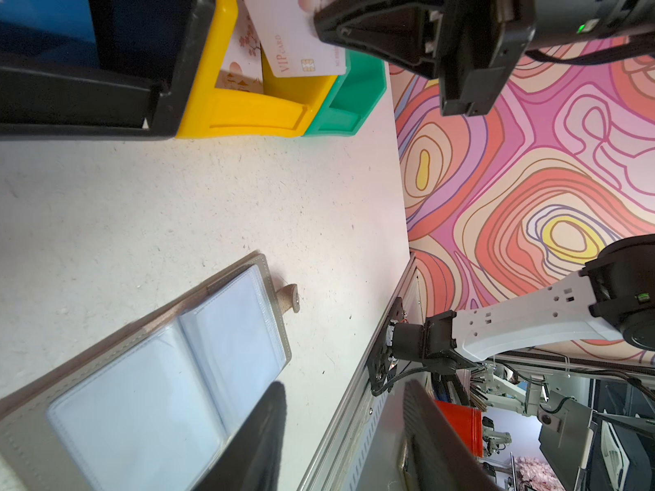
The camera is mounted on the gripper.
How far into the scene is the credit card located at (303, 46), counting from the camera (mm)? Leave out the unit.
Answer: 179
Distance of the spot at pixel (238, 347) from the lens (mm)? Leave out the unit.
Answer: 204
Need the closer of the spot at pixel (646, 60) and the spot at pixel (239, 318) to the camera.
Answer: spot at pixel (239, 318)
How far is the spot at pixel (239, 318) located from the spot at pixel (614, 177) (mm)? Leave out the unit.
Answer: 733
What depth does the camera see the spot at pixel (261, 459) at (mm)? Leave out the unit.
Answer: 71
